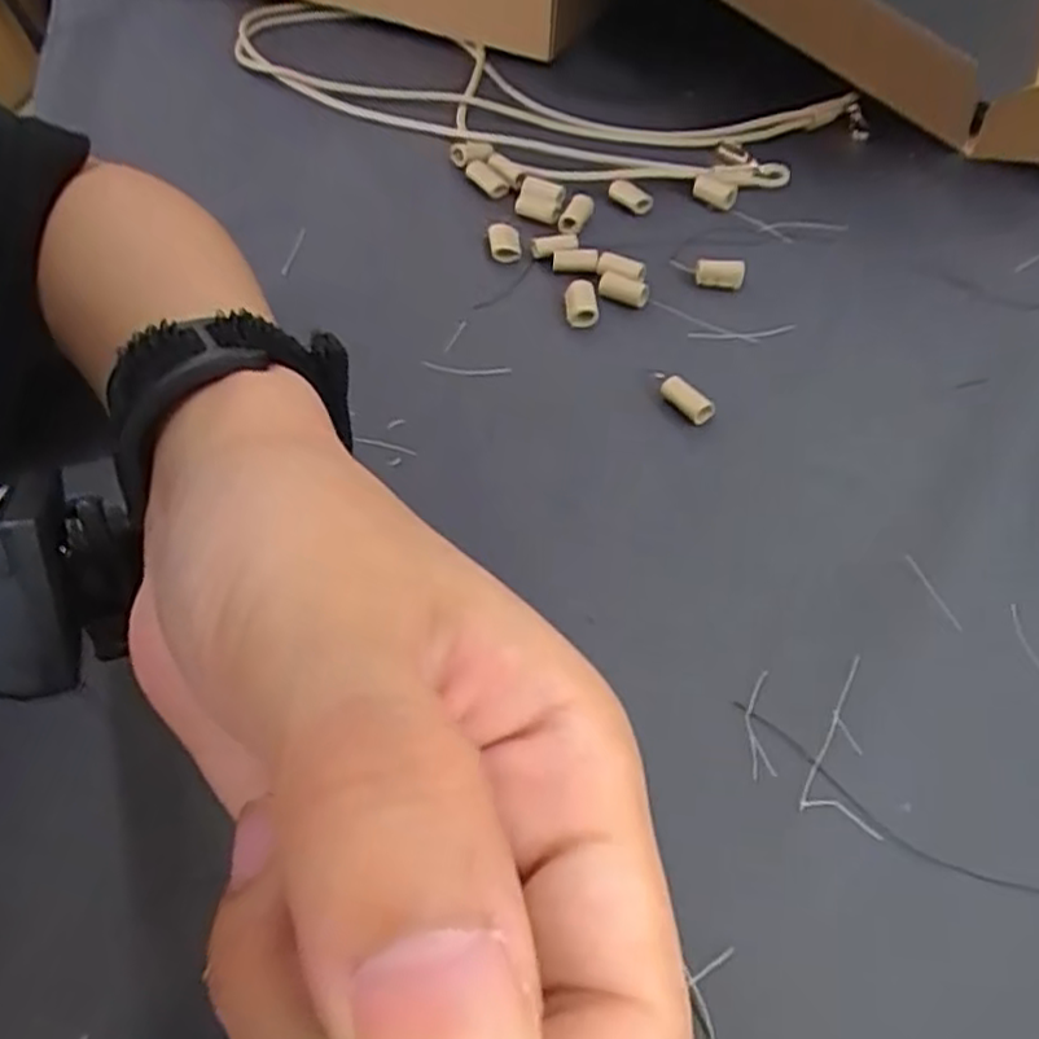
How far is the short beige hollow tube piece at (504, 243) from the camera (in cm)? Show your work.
Opposite edges: (504, 223), (504, 264)
Actual span: about 1.9 cm
Apparent span = 264 - 223 = 41 px
Focal length: about 820 px
Depth = focal length * actual span / apparent span = 820 * 1.9 / 41 = 38.0 cm
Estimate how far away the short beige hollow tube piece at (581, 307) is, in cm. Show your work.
Opposite edges: (581, 278), (581, 329)
Actual span: about 2.2 cm
Apparent span = 329 - 278 = 51 px
Depth = focal length * actual span / apparent span = 820 * 2.2 / 51 = 35.4 cm
